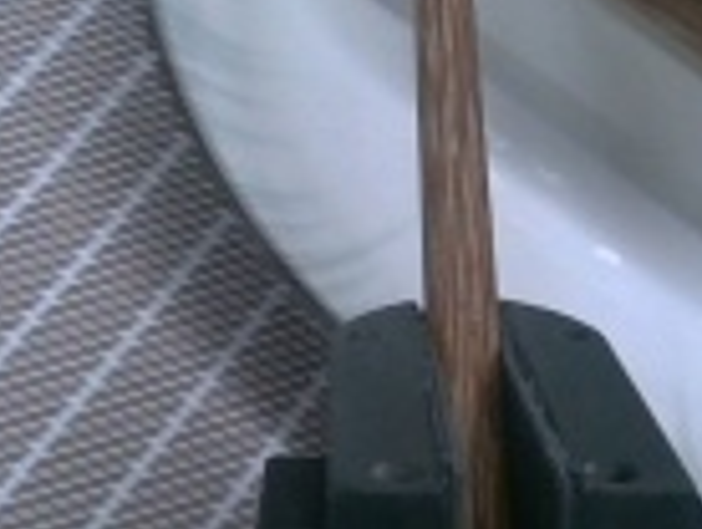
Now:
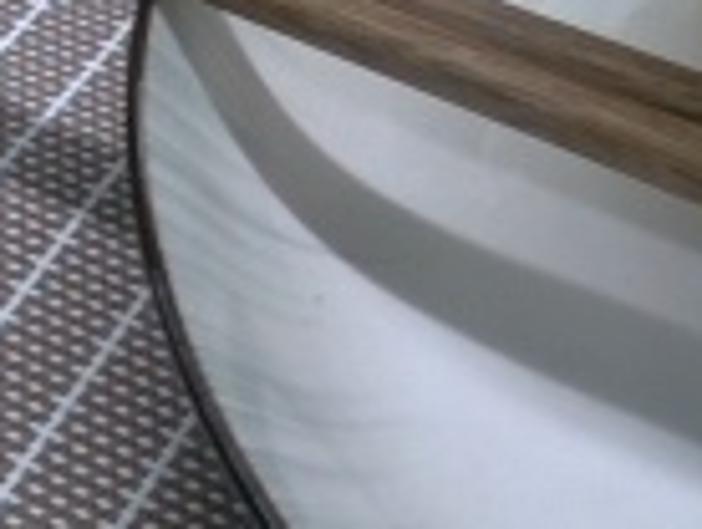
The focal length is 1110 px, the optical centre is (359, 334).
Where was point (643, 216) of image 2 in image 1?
out of view
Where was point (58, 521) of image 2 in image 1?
[55, 105]
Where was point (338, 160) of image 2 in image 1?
out of view
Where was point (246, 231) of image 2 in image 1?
out of view
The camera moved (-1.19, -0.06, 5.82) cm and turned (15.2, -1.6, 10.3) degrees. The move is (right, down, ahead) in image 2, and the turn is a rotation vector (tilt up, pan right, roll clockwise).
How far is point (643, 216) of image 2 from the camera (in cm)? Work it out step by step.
Same point in image 1: out of view, so can't triangulate
Depth ~ 12.7 cm
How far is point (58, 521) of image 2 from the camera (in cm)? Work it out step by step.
Same point in image 1: (55, 105)
Lens distortion: small
Without the rotation = (55, 105) rotated by (-15.2, 1.6, -10.3) degrees = (83, 456)
Shift in y = 456 - 521 = -65 px
Pixels from centre = 456 - 334 = 122 px
Depth = (focal length * move down - pixels from centre * move ahead) / shift = (1110 * (-0.06) - 122 * 5.82) / (-65) = (-66.6 - 710.04) / (-65) = -776.64 / (-65) = 11.9 cm
